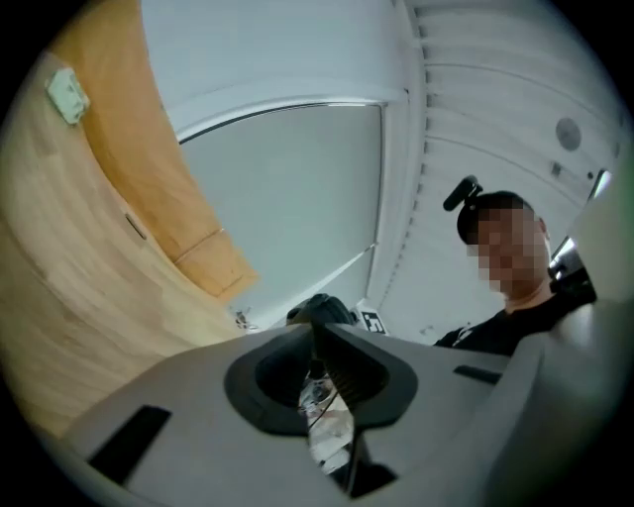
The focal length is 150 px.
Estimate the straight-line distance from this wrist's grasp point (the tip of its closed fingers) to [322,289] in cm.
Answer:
184.3

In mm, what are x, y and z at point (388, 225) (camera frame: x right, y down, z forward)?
(964, -345, 1857)

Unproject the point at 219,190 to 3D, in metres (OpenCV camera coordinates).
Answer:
(-0.498, -0.313, 0.662)

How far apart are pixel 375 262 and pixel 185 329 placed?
2540 millimetres

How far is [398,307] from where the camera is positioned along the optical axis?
9.357 feet

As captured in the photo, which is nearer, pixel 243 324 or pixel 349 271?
pixel 243 324

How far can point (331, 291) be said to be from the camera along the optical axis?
6.865 feet

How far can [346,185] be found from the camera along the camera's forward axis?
122.4cm

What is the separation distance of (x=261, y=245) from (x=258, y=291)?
466mm

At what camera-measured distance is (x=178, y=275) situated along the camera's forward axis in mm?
479

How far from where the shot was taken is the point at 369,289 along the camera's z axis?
3.031 m

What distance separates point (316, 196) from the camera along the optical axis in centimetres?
109.0

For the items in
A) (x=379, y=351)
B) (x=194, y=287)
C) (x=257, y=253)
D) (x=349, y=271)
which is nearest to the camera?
(x=379, y=351)

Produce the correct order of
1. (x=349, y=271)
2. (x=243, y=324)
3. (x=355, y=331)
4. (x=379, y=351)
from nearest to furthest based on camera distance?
(x=379, y=351) → (x=355, y=331) → (x=243, y=324) → (x=349, y=271)

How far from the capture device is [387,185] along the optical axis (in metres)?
1.513

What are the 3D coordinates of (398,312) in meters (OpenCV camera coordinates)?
(1.814, 1.350, 2.913)

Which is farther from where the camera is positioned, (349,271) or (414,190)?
(349,271)

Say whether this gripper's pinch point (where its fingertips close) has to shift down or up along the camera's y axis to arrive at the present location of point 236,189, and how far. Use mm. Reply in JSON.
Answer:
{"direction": "up", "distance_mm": 386}

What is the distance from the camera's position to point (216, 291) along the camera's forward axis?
0.712 m

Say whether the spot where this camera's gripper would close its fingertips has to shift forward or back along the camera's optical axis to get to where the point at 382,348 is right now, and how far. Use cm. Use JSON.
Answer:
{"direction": "back", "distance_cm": 4.1}

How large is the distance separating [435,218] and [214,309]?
7.266 ft

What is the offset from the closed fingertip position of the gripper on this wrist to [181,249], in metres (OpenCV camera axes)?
(-0.569, -0.062, 0.392)

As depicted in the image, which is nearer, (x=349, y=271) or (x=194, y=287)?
(x=194, y=287)

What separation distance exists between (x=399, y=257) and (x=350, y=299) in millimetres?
1200

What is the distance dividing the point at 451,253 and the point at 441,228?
1.196 ft

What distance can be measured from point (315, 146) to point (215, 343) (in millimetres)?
1175

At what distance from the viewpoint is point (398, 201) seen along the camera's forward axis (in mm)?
1573
